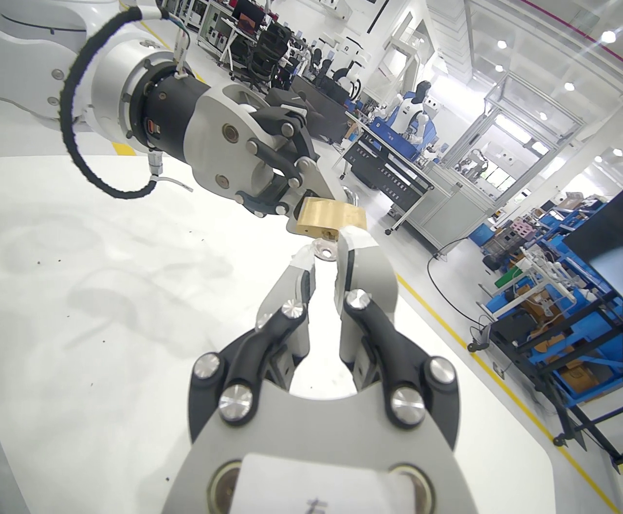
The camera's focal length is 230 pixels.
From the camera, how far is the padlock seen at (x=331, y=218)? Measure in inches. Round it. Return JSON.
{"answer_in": 6}

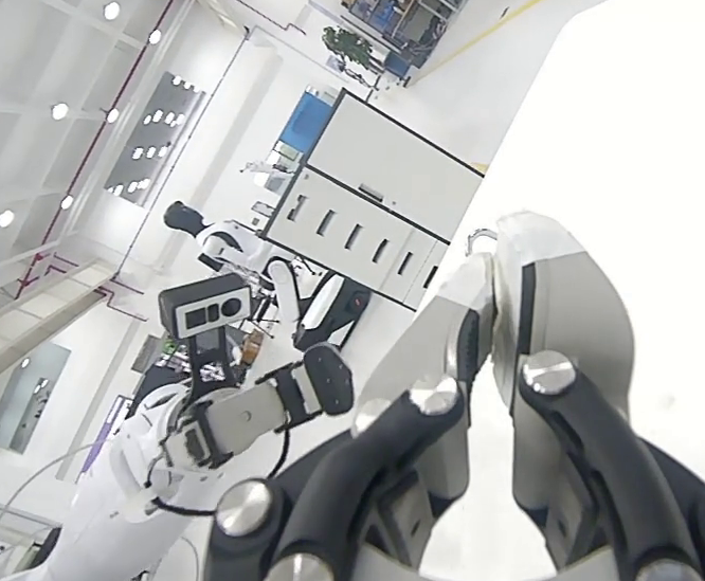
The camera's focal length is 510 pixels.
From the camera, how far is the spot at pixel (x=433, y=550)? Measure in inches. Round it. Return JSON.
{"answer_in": 16}

